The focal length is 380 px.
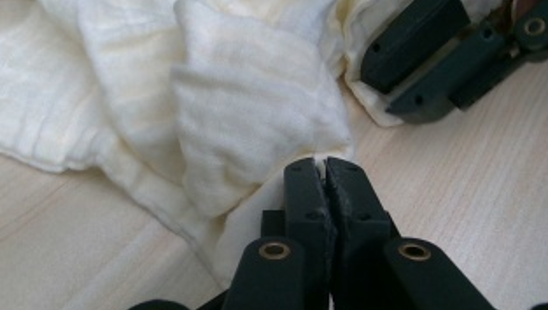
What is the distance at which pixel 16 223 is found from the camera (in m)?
0.118

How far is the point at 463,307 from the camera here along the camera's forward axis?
0.053 m

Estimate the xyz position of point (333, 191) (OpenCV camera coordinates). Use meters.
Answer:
(0.014, 0.009, 0.088)

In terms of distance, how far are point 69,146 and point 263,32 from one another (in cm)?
8.1

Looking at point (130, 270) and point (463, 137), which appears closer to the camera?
point (130, 270)

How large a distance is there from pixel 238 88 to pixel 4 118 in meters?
0.093

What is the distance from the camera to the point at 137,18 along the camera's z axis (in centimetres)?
12.0

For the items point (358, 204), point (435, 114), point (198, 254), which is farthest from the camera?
point (435, 114)

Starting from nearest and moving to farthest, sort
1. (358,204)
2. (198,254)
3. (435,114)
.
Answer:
(358,204)
(198,254)
(435,114)

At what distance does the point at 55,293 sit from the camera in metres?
0.111

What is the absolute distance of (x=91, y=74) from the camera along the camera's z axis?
0.470 ft

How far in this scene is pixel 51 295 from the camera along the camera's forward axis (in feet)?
0.362

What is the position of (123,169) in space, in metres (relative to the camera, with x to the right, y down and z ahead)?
(-0.050, 0.005, 0.127)

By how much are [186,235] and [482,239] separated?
100 millimetres

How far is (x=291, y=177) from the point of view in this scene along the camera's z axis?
91 mm

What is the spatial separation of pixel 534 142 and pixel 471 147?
1.12 inches

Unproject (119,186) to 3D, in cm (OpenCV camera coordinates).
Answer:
(-5.0, 1.0, 12.6)

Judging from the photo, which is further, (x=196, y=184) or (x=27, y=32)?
(x=27, y=32)

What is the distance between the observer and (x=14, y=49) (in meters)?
0.145

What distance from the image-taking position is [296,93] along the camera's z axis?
0.093 m

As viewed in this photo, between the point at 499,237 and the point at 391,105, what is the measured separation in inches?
2.36

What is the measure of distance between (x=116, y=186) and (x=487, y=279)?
12.7cm
